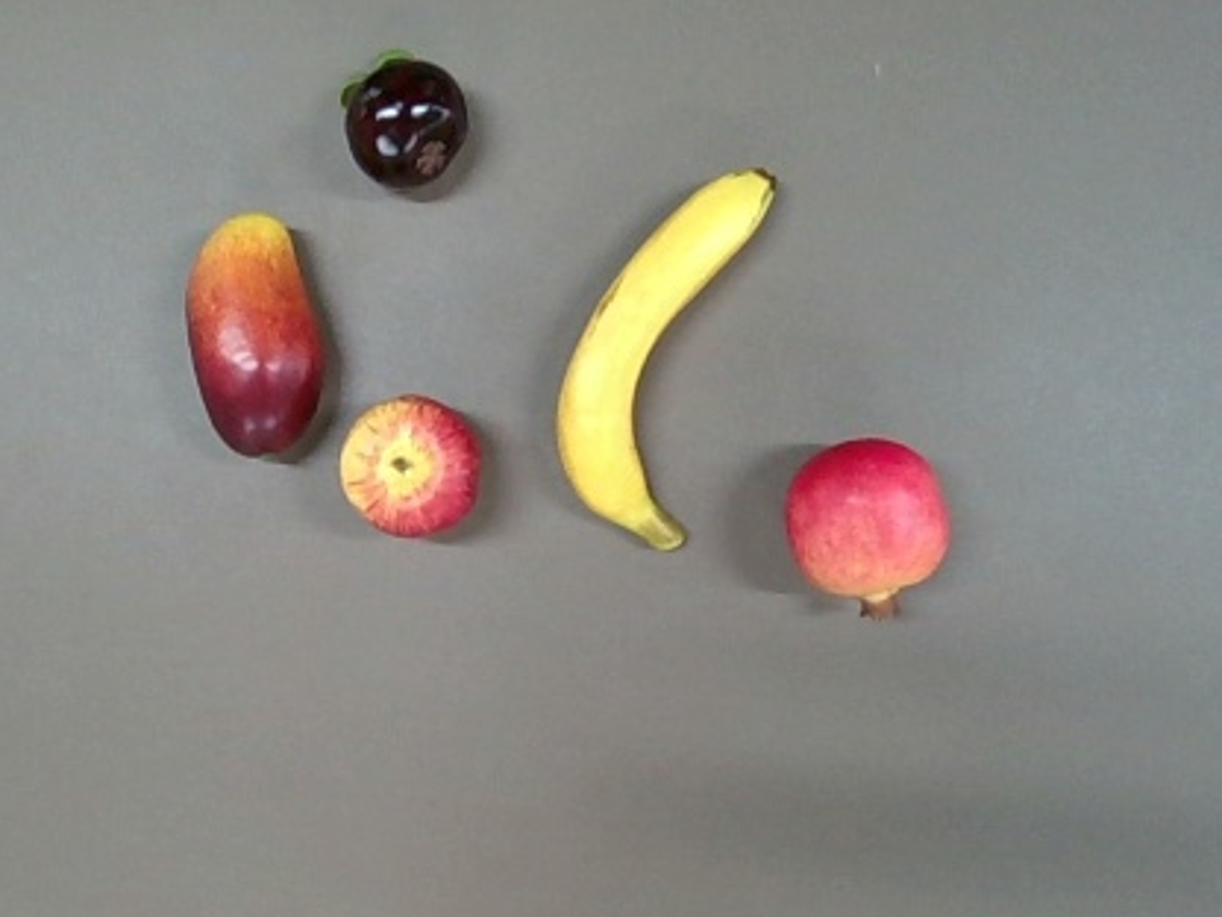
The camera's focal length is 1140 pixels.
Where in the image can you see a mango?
(254, 330)

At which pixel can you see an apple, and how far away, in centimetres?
(406, 465), 55.8 cm

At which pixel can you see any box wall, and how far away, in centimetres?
Box wall not visible

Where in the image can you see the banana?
(615, 360)

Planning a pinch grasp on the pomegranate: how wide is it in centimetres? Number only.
7.8

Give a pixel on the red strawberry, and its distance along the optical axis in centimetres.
Red strawberry not found

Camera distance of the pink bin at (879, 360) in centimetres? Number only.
No pink bin in view

